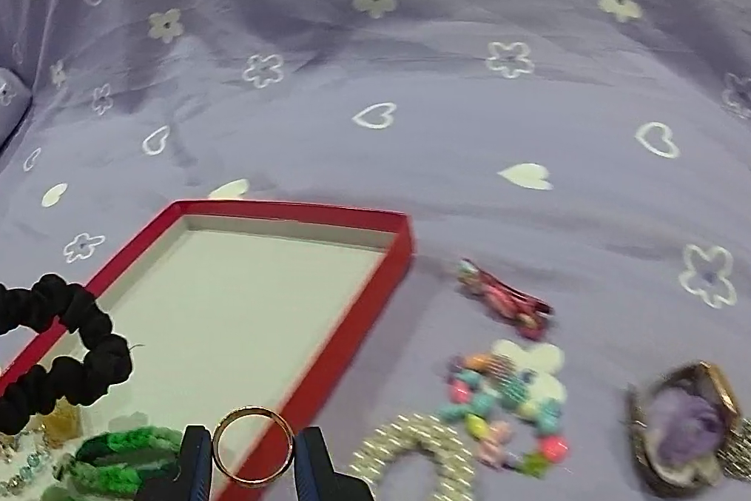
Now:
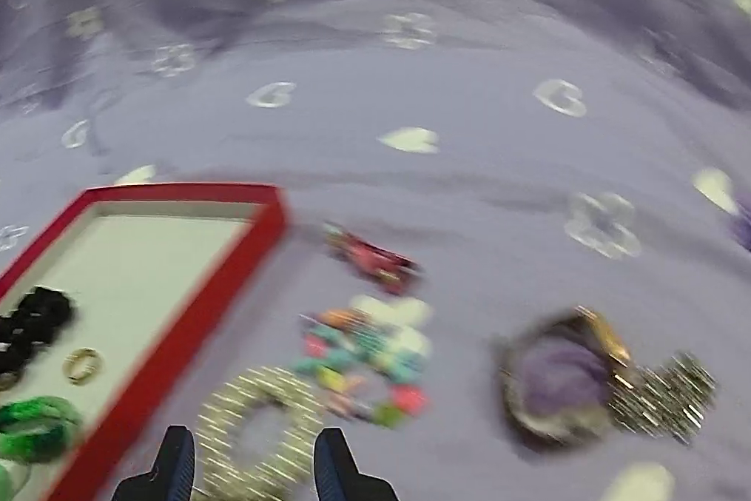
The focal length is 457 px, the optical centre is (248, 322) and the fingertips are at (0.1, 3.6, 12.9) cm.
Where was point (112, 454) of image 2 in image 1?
[246, 497]
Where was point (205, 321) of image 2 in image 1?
[343, 358]
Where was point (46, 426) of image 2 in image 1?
[157, 460]
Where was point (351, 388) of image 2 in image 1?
[499, 437]
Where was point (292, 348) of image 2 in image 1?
[438, 393]
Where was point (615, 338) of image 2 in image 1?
[728, 390]
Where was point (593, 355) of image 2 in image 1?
[709, 406]
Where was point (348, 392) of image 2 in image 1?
[497, 441]
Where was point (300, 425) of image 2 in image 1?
[455, 477]
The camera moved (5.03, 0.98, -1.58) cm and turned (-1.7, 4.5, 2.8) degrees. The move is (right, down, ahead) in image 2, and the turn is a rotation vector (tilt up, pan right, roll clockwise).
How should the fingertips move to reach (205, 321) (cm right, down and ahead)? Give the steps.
Match in image 1: (343, 358)
Lens distortion: small
Without the rotation = (343, 358) rotated by (1.7, -4.5, -2.8) degrees = (307, 340)
Parallax in x = 307 - 205 = 102 px
Pixels from centre = 307 - 248 = 59 px
Depth = (focal length * move right - pixels from centre * move ahead) / parallax = (457 * 5.03 - 59 * (-1.58)) / 102 = (2298.71 - (-93.22)) / 102 = 2391.93 / 102 = 23.5 cm
Right of the camera = (x - centre x) * depth / focal length = (205 - 248) * 23.5 / 457 = -2.2 cm
Down from the camera = (y - centre y) * depth / focal length = (321 - 322) * 23.5 / 457 = -0.1 cm
Offset = (right, down, depth) - fingertips = (-2.2, -0.1, 23.5) - (0.1, 3.6, 12.9) = (-2.3, -3.7, 10.6) cm
Would the fingertips close on that exact spot? no
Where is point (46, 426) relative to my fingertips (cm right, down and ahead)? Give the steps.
Match in image 1: (157, 460)
Lens distortion: too large to triangulate
Estimated depth ≈ 22.9 cm
Right of the camera ≈ -11.1 cm
Down from the camera ≈ 5.7 cm
Offset = (right, down, depth) - fingertips = (-11.1, 5.7, 22.9) - (0.1, 3.6, 12.9) = (-11.2, 2.1, 10.0) cm
Would the fingertips close on that exact spot? no
